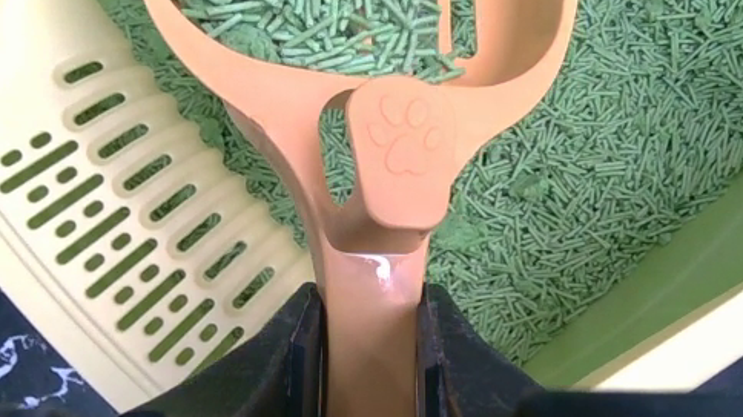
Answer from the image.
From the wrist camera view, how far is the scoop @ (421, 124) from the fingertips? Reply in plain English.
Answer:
The Euclidean distance from the gripper fingertips to the scoop @ (421, 124) is 4.9 cm.
